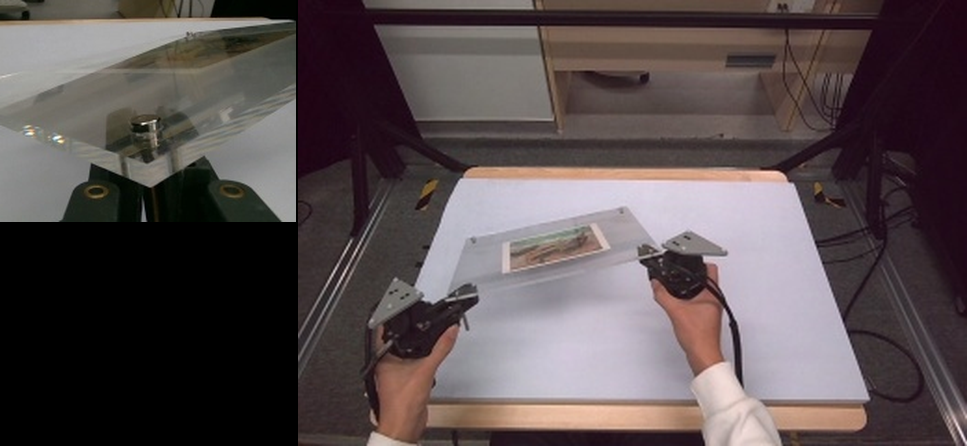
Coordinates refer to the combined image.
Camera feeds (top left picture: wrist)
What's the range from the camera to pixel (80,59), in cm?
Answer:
About 38.5 cm.
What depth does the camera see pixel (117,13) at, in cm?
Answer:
About 214.9 cm.
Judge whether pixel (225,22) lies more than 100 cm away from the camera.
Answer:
Nope.
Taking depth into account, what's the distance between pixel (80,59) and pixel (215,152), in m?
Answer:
About 0.206 m.
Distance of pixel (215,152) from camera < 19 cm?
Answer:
Nope.
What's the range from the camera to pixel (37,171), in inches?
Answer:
About 9.1 in.
